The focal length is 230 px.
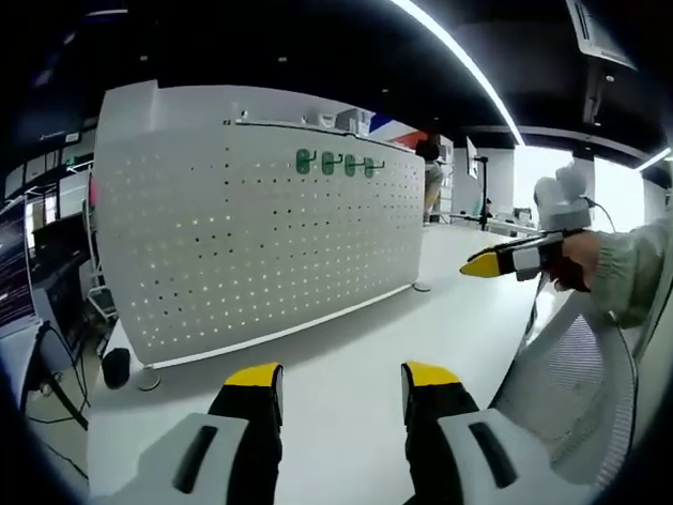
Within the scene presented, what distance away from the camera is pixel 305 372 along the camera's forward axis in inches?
12.31

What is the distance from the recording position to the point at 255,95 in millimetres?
2294

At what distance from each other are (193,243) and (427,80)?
3.725 m

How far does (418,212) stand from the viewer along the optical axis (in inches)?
23.12

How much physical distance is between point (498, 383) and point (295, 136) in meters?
0.520

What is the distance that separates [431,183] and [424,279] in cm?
138.7

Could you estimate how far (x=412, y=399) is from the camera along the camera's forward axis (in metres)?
0.073

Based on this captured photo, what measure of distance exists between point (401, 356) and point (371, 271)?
0.221m

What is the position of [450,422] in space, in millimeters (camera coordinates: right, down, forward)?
(37, 55, 52)

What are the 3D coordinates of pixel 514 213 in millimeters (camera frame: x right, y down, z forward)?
(3066, -707, 3000)

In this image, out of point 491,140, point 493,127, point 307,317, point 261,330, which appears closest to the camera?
point 261,330

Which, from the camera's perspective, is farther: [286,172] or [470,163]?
[470,163]

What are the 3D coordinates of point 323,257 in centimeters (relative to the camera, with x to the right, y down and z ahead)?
(-2.4, 0.9, 42.8)

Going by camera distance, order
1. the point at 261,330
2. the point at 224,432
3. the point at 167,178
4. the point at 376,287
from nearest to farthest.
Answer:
the point at 224,432 < the point at 167,178 < the point at 261,330 < the point at 376,287

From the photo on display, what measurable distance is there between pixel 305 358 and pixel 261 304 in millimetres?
119

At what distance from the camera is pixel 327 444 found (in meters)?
0.190

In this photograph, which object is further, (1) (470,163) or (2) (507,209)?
(2) (507,209)

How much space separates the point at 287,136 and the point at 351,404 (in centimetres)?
41.1

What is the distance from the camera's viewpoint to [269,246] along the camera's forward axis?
0.358 metres

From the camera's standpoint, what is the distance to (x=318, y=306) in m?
0.446

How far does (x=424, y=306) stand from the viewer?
51.6 cm

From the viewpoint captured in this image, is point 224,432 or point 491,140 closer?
point 224,432

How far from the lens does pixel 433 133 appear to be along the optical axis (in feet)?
14.466
